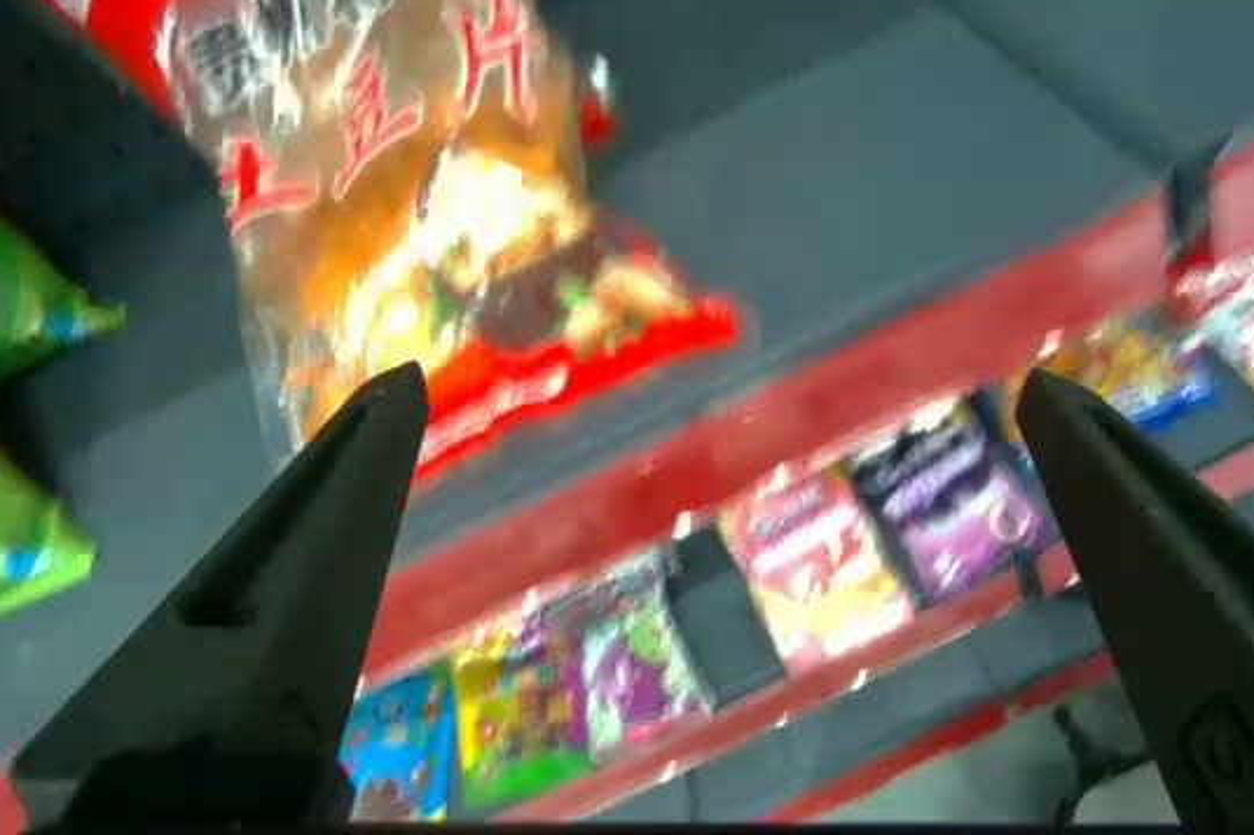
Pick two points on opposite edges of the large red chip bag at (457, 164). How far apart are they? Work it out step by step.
Real span ≈ 13.9 cm
Edge pixels: (239, 260), (576, 113)
Span in pixels = sqrt((576 - 239)^2 + (260 - 113)^2) = 368 px
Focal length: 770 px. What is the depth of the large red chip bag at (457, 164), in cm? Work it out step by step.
Depth = focal length * real span / span in pixels = 770 * 13.9 / 368 = 29.1 cm
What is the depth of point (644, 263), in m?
0.269
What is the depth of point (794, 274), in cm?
29.4
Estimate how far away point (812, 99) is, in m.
0.340
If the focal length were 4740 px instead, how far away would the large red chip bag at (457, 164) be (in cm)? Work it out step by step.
Depth = focal length * real span / span in pixels = 4740 * 13.9 / 368 = 179.0 cm
